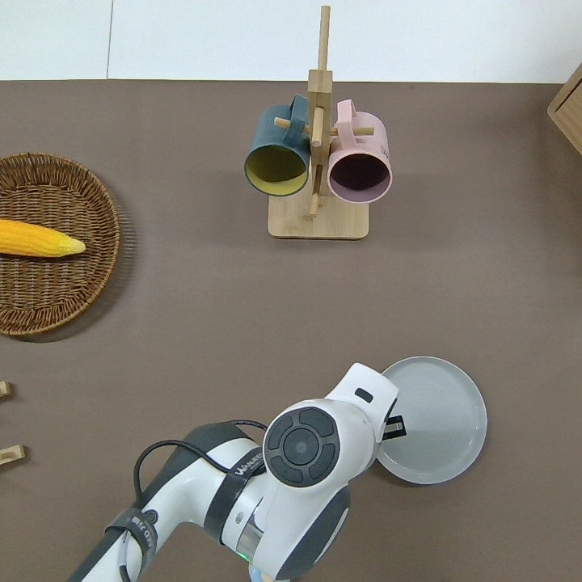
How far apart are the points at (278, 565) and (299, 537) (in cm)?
3.2
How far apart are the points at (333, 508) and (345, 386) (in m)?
0.153
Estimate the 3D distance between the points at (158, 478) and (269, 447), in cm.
11.9
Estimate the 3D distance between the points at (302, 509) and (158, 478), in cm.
14.1
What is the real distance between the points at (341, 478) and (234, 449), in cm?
11.7
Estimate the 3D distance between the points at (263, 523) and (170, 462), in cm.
11.1
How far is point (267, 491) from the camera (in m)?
0.504
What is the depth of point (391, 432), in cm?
74.6
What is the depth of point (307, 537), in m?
0.513
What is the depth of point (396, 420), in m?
0.742
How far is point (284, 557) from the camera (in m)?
0.510
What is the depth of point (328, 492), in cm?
51.2
